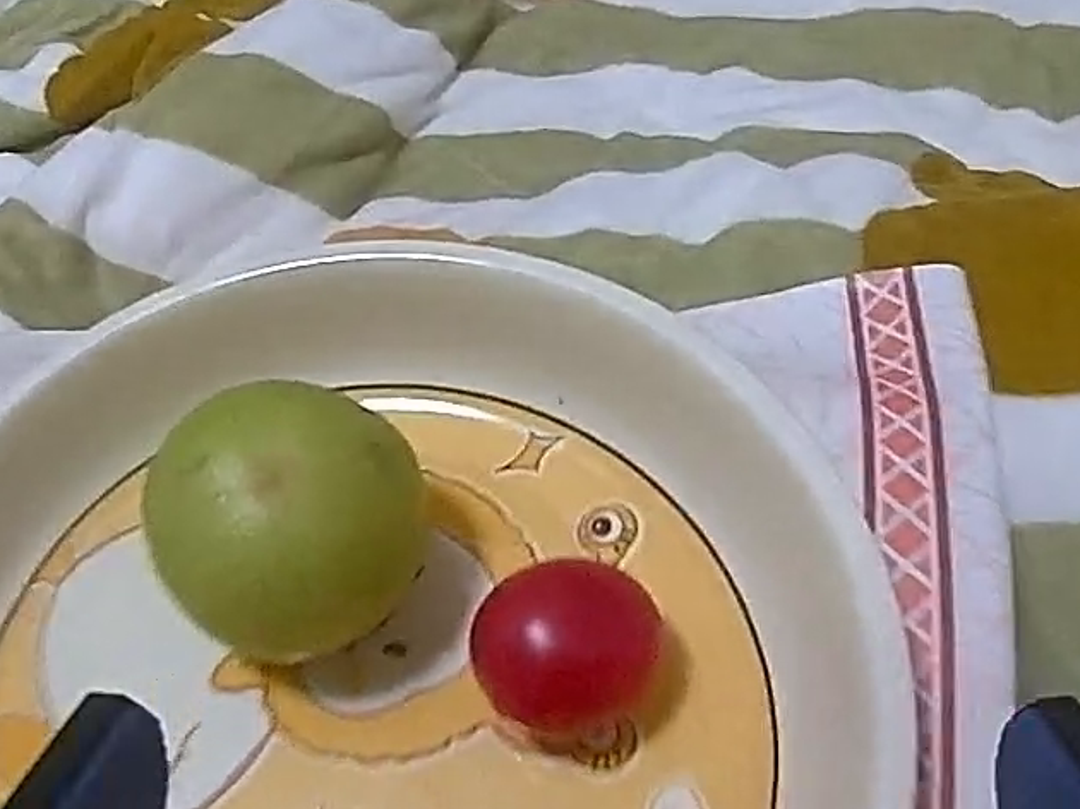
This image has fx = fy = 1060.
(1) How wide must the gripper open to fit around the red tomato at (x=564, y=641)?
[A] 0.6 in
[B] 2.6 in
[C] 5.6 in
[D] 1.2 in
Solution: D
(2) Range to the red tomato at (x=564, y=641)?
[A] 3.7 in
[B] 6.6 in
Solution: B
